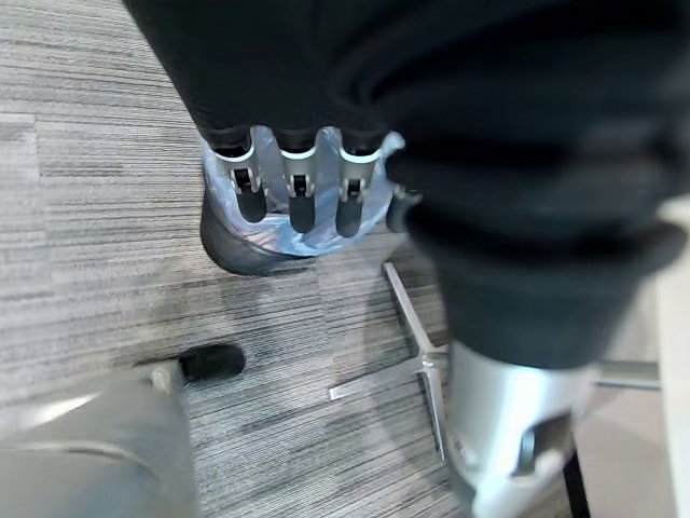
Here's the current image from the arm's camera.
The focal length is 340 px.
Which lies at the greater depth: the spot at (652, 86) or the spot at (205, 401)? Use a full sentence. In terms of distance to the camera, between the spot at (652, 86) and the spot at (205, 401) the larger belongs to the spot at (205, 401).
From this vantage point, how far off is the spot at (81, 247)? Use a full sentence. From the viewpoint of this photo, the spot at (81, 247) is 514 millimetres away.
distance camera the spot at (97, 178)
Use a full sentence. The camera sees the spot at (97, 178) at a depth of 533 millimetres.
